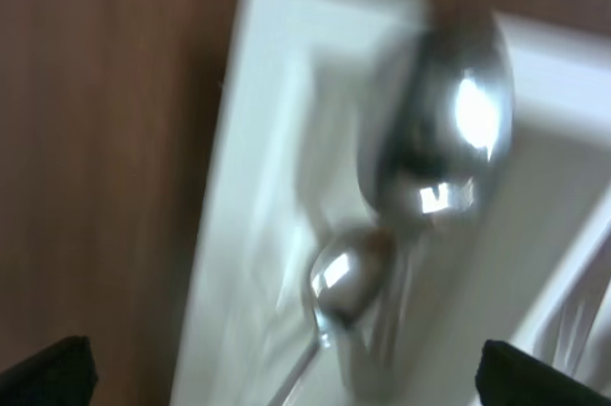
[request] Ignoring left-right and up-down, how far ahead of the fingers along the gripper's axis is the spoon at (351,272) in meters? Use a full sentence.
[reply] The along-axis distance from the fingertips to the spoon at (351,272) works out to 0.094 m.
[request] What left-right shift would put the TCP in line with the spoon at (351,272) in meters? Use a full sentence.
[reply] The left-right offset of the spoon at (351,272) with respect to the end effector is 0.033 m right.
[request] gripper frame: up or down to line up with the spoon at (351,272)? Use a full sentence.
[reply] In the gripper's own frame, the vertical direction toward the spoon at (351,272) is down.
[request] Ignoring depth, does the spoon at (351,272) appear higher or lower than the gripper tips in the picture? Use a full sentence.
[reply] The spoon at (351,272) is higher in the picture.
